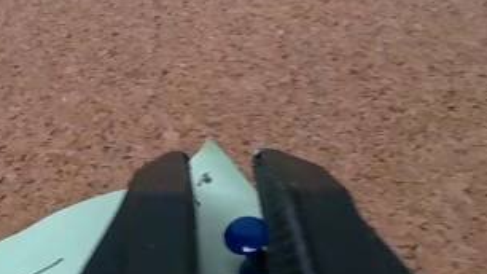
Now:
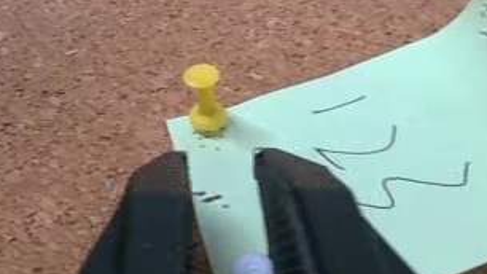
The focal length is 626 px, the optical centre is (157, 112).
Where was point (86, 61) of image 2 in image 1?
out of view
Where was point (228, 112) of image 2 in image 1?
out of view
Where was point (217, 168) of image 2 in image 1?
out of view
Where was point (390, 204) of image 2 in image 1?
out of view
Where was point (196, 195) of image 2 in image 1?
out of view
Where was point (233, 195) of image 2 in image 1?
out of view
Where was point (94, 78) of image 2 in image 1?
out of view
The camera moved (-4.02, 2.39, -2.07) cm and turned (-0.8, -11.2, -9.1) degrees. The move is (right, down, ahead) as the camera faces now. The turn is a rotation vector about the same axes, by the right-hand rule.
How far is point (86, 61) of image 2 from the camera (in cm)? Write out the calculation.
In image 1: out of view, so can't triangulate
Depth ≈ 14.5 cm
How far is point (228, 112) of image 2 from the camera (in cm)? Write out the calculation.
In image 1: out of view, so can't triangulate
Depth ≈ 12.9 cm
